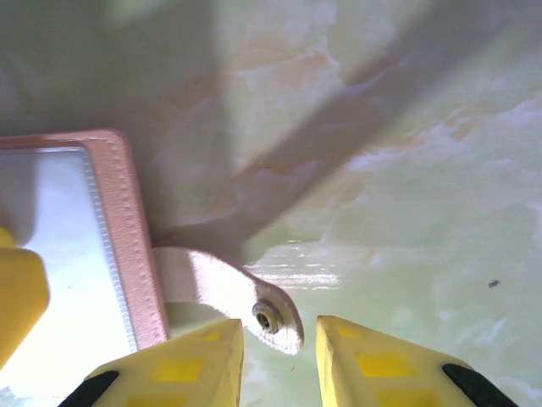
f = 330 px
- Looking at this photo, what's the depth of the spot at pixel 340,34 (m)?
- It's 0.098 meters away.
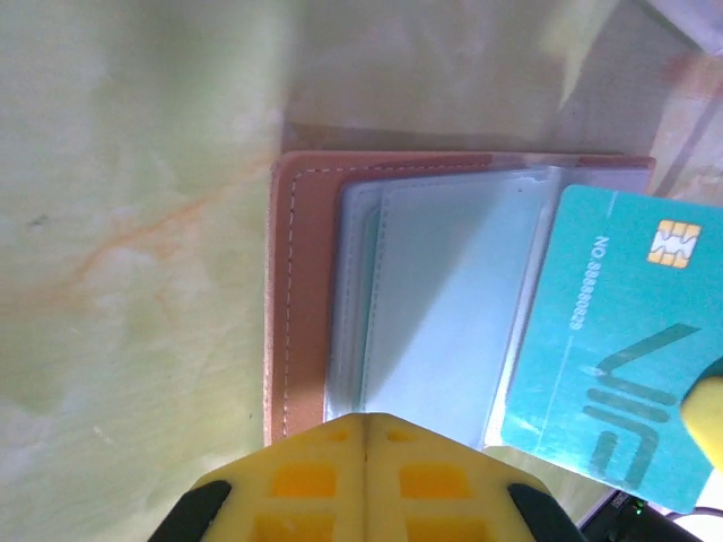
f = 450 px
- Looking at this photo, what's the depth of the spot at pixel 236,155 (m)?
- It's 0.071 meters away.
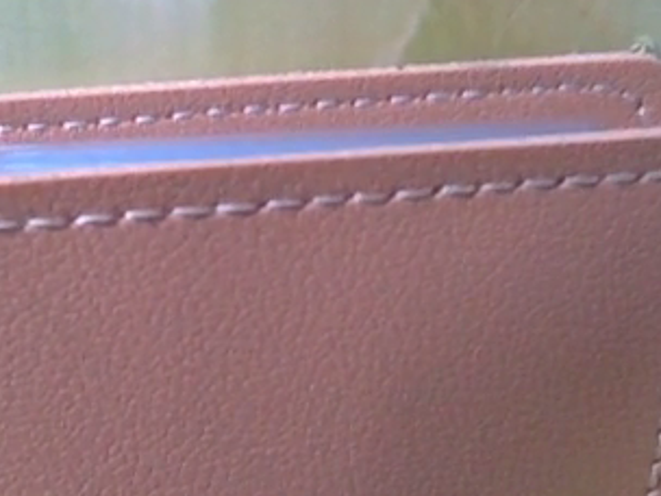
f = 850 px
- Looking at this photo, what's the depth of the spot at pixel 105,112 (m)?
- It's 0.070 meters away.
